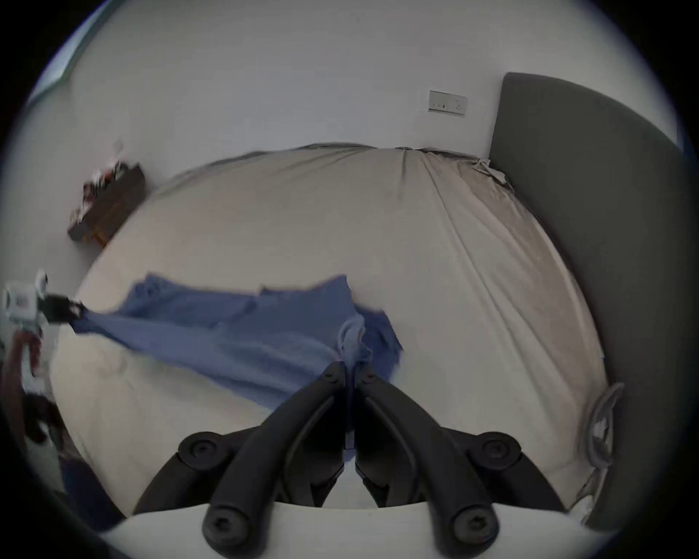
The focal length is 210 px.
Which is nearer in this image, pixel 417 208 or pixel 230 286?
pixel 230 286

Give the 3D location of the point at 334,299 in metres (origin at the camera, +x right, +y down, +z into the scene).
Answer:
(-0.024, 0.031, 0.323)

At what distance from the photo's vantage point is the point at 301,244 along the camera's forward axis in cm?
43.2

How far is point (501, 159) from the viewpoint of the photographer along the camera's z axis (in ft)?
2.120

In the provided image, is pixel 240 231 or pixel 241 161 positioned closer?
pixel 240 231

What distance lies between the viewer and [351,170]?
66.5cm

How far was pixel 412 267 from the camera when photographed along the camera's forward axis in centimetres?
38.1

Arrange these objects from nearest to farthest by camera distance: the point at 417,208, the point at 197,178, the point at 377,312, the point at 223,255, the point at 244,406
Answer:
1. the point at 244,406
2. the point at 377,312
3. the point at 223,255
4. the point at 417,208
5. the point at 197,178

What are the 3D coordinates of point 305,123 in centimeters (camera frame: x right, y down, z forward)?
(-20.9, -74.5, 79.0)

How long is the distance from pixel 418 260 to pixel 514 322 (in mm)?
226

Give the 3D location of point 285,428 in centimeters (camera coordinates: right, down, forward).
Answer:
(-2.1, 5.0, 5.6)

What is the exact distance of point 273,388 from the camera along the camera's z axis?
0.780 ft

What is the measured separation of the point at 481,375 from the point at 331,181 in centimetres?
64.0

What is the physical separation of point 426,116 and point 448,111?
0.358ft

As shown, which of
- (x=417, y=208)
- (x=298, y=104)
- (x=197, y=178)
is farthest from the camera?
(x=197, y=178)

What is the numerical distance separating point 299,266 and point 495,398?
0.411 m

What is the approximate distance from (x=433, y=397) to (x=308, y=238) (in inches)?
15.03

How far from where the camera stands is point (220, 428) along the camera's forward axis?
8.30 inches

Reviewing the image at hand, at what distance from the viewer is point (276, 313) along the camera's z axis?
311mm

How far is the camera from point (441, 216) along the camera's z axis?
48.1 cm

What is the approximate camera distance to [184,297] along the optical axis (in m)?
0.336

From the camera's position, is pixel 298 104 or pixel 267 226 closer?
pixel 267 226

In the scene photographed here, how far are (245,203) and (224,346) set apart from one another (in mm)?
473
